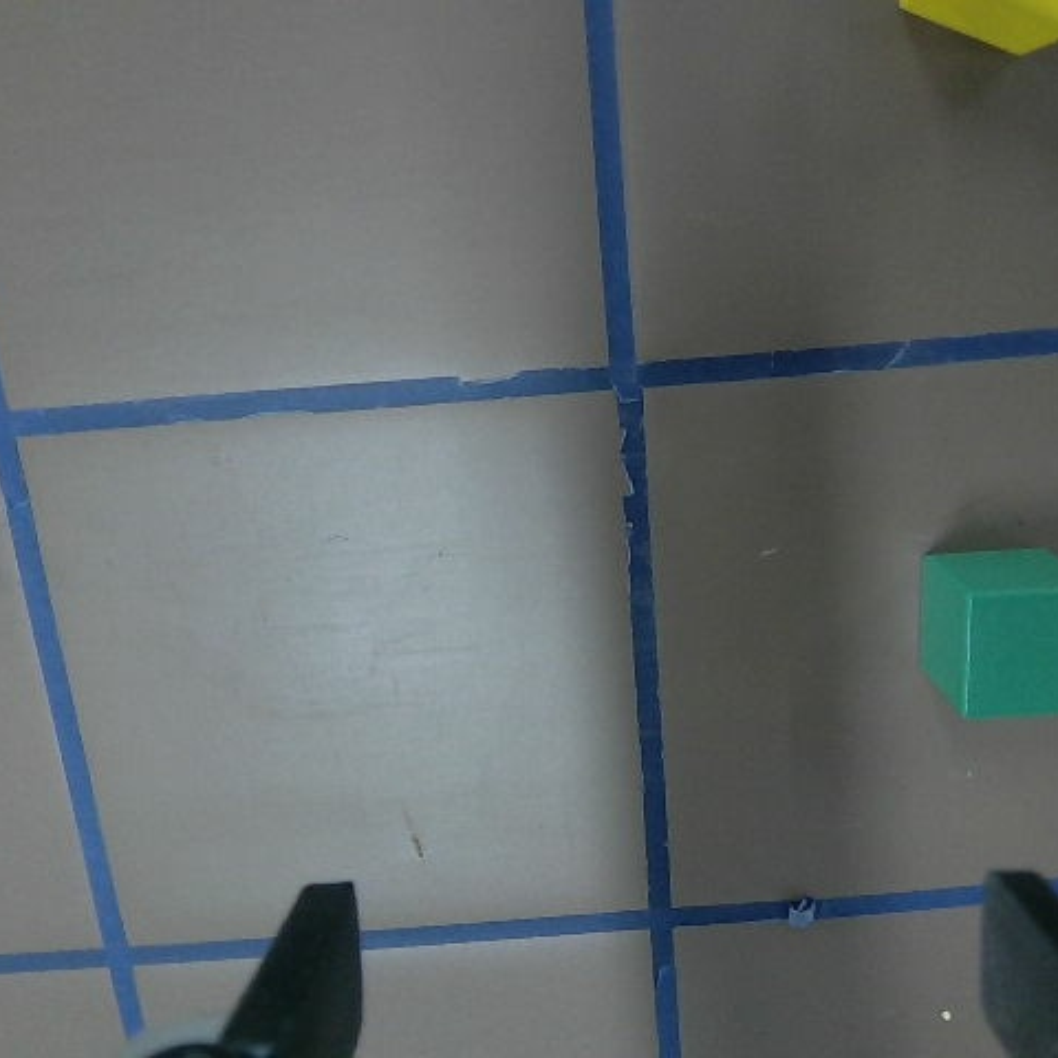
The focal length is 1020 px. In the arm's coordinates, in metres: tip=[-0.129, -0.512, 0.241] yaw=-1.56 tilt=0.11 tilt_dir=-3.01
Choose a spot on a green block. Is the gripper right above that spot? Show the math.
Green block: pixel (1010, 618)
Spot straight below the gripper: (609, 538)
Error right in the picture ≈ 0.140 m
Error up in the picture ≈ -0.021 m
Picture right, in the arm's axes = (cos(yaw), sin(yaw)) = (cos(-1.56), sin(-1.56)) = (0.011, -1.000)
Picture up, in the arm's axes = (-sin(yaw), cos(yaw)) = (1.000, 0.011)
Move = error right · picture right + error up · picture up = 0.140 · (0.011, -1.000) + (-0.021) · (1.000, 0.011) = (-0.019, -0.140) m
Target = tip + move = (-0.129, -0.512) + (-0.019, -0.140) = (-0.148, -0.652) m
Length of the move = √((-0.019)² + (-0.140)²) = 0.141 m
Lined up (within 0.02 m)? 0.141 ≥ 0.02, so no
